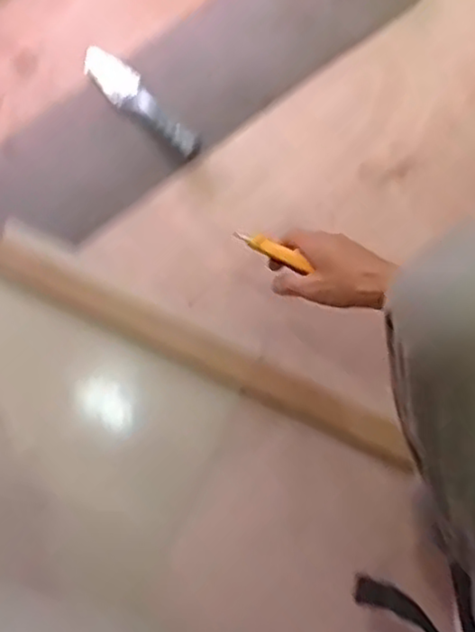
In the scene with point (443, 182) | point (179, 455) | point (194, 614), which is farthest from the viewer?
point (443, 182)

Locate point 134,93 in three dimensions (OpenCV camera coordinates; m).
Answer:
(-0.134, -0.291, 0.875)

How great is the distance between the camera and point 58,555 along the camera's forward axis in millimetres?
679

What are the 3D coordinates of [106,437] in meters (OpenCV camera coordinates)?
(-0.144, 0.131, 0.762)

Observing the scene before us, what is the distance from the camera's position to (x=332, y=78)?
3.049 feet

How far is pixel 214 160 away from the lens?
0.86m

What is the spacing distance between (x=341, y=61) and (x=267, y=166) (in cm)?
20.8

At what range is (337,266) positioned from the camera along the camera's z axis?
634 millimetres

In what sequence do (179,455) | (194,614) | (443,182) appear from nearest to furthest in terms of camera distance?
1. (194,614)
2. (179,455)
3. (443,182)

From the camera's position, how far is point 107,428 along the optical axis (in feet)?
2.52

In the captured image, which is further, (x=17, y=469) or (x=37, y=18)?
(x=37, y=18)

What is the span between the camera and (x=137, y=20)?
95.1 centimetres

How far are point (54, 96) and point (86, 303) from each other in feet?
0.95

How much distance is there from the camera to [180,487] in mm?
763

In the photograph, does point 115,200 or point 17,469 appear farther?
point 115,200

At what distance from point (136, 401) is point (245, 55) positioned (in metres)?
0.51

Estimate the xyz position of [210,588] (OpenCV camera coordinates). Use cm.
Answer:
(-2.8, 27.0, 71.2)

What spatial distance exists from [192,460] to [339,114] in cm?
47.9

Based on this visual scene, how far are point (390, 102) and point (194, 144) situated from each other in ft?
0.92

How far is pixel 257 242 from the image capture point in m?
0.70

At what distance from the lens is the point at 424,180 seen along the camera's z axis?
87.8cm

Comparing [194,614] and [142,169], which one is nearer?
[194,614]

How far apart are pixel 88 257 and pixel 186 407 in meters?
0.21
